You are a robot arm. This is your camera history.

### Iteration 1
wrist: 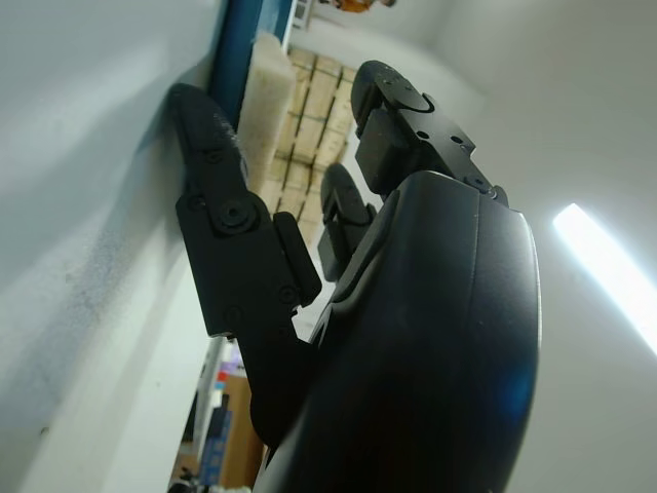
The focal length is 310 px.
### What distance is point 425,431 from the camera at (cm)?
The z-distance from the camera to point 425,431 is 5.0 cm.

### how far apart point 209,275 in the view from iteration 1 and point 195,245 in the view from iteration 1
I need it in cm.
The 3D distance between point 209,275 in the view from iteration 1 and point 195,245 in the view from iteration 1 comes to 0.8 cm.

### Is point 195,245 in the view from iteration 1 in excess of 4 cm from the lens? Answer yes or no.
yes


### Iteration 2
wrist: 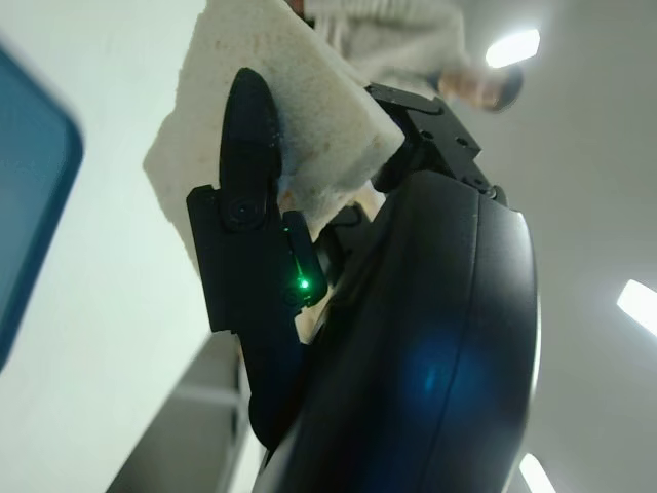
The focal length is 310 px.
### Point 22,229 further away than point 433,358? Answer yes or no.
yes


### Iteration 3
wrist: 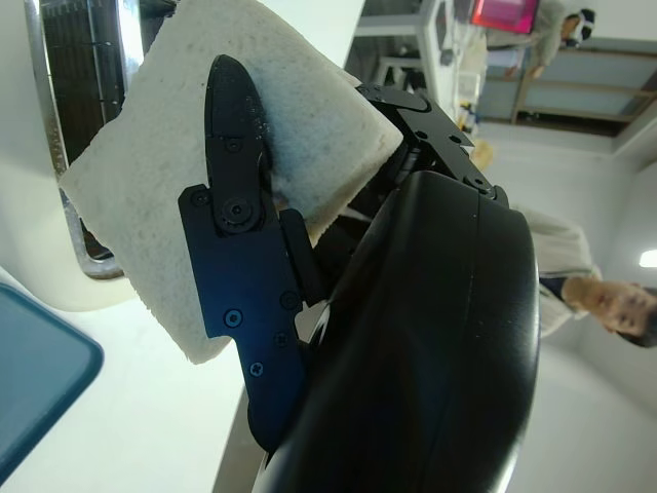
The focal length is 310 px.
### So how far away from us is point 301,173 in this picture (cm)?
Point 301,173 has a depth from the camera of 10.0 cm.

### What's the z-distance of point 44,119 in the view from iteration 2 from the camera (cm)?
In camera coordinates, point 44,119 in the view from iteration 2 has a depth of 23.3 cm.

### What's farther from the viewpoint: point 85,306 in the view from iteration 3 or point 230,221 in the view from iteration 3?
Of point 85,306 in the view from iteration 3 and point 230,221 in the view from iteration 3, the one farther from the camera is point 85,306 in the view from iteration 3.

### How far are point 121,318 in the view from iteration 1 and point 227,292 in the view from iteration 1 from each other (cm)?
A straight line from point 121,318 in the view from iteration 1 to point 227,292 in the view from iteration 1 would be 5.6 cm long.

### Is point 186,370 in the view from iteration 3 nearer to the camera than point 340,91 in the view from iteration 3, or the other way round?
Between point 340,91 in the view from iteration 3 and point 186,370 in the view from iteration 3, the one closer to the camera is point 340,91 in the view from iteration 3.

